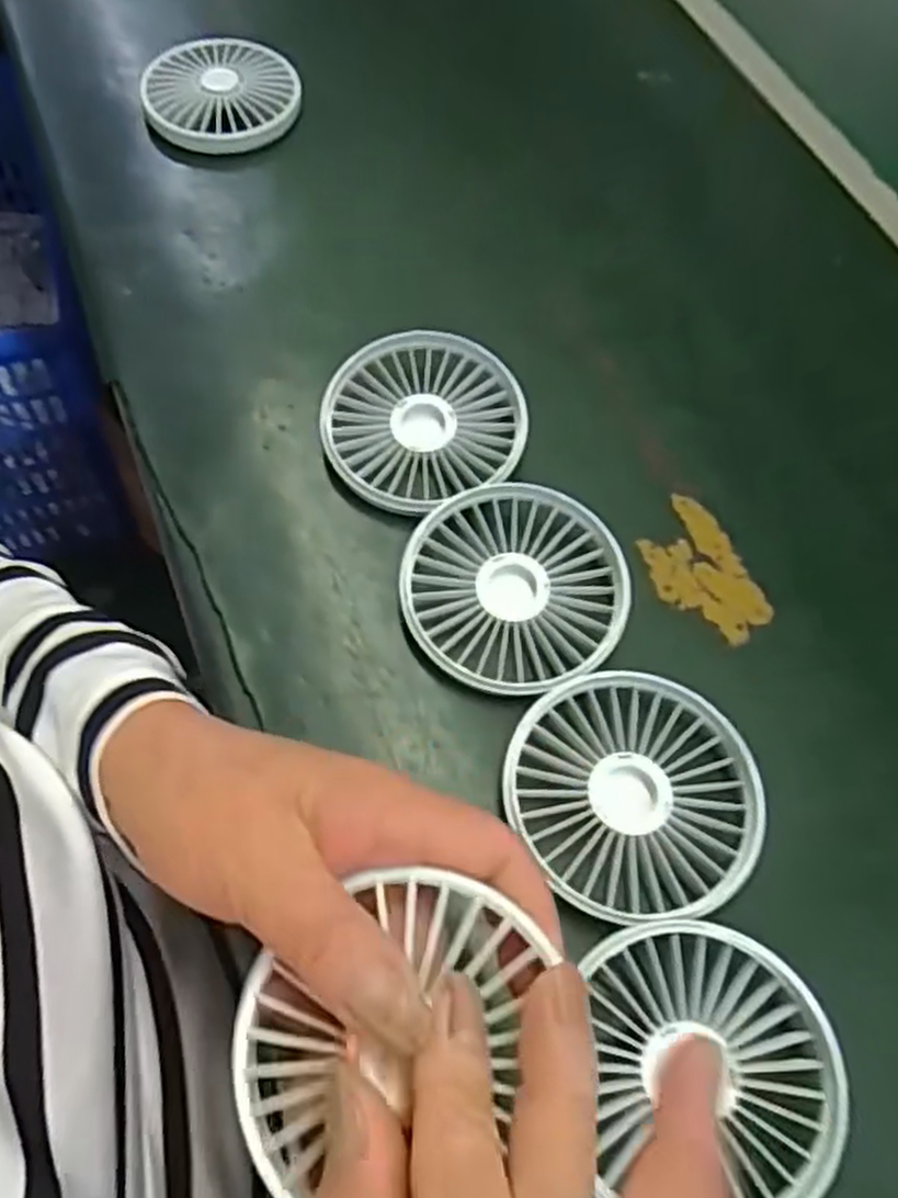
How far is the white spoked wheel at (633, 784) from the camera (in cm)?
31.0
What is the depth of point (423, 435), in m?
0.369
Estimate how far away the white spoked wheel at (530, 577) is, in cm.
34.3
